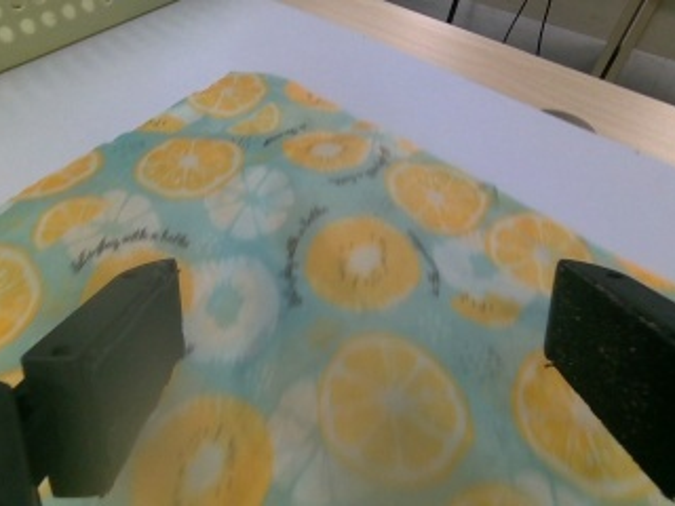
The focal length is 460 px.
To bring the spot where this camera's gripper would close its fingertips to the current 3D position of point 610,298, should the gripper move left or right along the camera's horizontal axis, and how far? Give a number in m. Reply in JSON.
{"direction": "right", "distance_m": 0.043}

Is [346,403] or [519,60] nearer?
[346,403]

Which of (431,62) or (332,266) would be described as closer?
(332,266)

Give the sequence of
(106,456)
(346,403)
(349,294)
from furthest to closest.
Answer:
(349,294) > (346,403) > (106,456)

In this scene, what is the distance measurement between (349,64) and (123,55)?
160 mm

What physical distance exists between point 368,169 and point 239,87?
106 mm

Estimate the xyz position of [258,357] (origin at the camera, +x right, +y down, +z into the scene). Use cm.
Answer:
(-3.0, 3.9, 17.1)

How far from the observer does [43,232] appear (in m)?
0.198

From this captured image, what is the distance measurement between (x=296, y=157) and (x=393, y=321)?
0.111 m

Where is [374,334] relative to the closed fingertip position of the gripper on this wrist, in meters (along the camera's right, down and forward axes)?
(0.009, 0.025, 0.067)

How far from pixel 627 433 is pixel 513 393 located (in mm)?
93

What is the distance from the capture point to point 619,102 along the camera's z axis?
33.9cm

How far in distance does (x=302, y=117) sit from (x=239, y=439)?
7.20 inches

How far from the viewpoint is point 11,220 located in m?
0.203

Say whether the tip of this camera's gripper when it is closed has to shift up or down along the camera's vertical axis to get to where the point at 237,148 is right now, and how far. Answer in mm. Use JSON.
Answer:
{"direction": "up", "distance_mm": 63}

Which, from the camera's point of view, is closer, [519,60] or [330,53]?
[330,53]

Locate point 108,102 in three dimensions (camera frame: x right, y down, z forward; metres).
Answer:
(-0.145, -0.096, 0.284)

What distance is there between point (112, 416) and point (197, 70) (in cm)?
29.0

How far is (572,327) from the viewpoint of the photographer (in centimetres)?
9.3

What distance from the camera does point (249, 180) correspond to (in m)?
0.232

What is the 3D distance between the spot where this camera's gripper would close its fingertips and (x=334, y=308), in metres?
0.074

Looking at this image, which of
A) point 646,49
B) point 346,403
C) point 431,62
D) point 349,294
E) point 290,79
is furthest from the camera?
point 646,49

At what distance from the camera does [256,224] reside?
210 mm

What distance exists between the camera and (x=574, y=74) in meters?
0.362

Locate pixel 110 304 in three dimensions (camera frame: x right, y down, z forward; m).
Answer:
(-0.039, 0.009, 0.078)

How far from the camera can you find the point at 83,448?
64mm

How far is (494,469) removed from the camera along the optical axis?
0.153 metres
